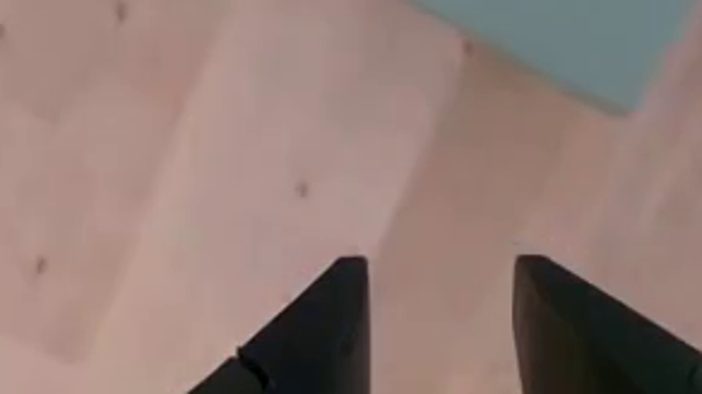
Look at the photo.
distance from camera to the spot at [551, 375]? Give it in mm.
89 mm.
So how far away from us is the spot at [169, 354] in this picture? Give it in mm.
331 mm.
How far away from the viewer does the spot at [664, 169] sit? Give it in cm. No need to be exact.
30 cm.
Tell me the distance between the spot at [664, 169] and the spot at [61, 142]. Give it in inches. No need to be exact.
9 in.
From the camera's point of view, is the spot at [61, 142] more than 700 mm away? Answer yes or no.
No.
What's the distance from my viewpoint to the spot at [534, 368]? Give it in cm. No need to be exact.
10 cm.
